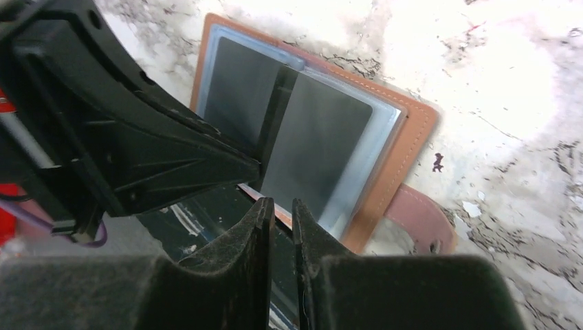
How much more remote from the camera is the holder located at column 405, row 137 than the spot at pixel column 204, row 291 (centimeters)? Roughly is fine. Don't use digits.
ten centimetres
Between the spot at pixel column 80, row 279 and the spot at pixel column 287, row 153, how far is it (centimeters)? Roughly is fine. Don't use digits.
fifteen centimetres
Please report the distance between the lens and the spot at pixel column 69, row 235. I need it in centimeters. Roughly is fine. Don't use digits.
fourteen centimetres
distance camera the spot at pixel column 551, row 158
I need it in centimeters. Roughly is fine. Don't use digits.
twelve centimetres
What's the camera depth reading for the spot at pixel column 31, row 75 (centimeters)? Roughly is fine. Don't use digits.
ten centimetres
Please report the distance between the lens and the spot at pixel column 287, row 153. I need it in centimeters. Roughly is fine. Don't use digits.
eighteen centimetres
What's the depth to the spot at pixel column 317, row 24 (centimeters)? Roughly is fine. Don't use digits.
sixteen centimetres
So how far away from us is the spot at pixel column 80, row 279 in this picture (centimeters)? Roughly is fine. Don't use digits.
three centimetres
